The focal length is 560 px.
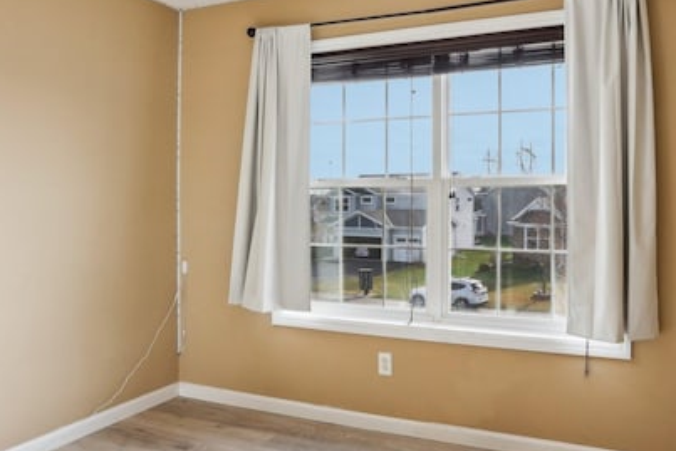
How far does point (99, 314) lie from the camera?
133 inches

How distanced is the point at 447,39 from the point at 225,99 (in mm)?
1478

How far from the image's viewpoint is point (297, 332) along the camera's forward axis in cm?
343

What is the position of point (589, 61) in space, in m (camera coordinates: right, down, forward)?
(1.17, -0.77, 2.49)

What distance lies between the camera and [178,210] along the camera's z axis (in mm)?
3808

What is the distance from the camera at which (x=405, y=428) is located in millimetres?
3107

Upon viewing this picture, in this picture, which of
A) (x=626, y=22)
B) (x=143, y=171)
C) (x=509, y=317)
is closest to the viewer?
(x=626, y=22)

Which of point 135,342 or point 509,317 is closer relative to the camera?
point 509,317

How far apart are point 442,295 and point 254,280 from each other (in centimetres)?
109

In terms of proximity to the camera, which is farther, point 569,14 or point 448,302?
point 448,302

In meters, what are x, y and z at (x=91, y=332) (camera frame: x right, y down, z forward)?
(-1.35, 0.59, 3.33)

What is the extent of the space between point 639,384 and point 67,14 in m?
3.42

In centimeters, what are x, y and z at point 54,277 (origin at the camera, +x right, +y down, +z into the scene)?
(-146, 26, 312)

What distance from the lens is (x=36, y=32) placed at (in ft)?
9.64

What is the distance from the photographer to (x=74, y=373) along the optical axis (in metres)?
3.25

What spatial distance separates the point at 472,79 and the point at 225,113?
1574 mm

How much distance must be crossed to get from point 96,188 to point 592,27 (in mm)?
2753

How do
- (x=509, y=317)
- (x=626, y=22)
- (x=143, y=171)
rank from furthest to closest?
(x=143, y=171) → (x=509, y=317) → (x=626, y=22)

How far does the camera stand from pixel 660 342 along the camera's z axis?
2.48 metres

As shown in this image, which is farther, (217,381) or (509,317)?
(217,381)

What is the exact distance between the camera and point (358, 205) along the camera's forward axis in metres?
3.30

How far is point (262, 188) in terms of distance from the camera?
10.9ft

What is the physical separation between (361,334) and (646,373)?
1.47 m
